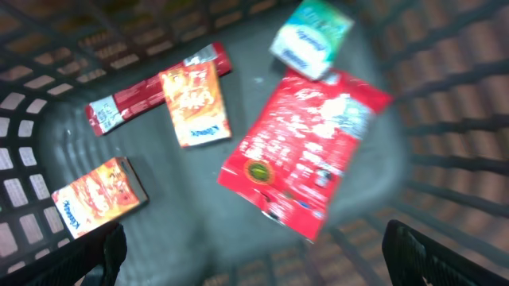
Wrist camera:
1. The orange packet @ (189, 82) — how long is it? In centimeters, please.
around 7.2 centimeters
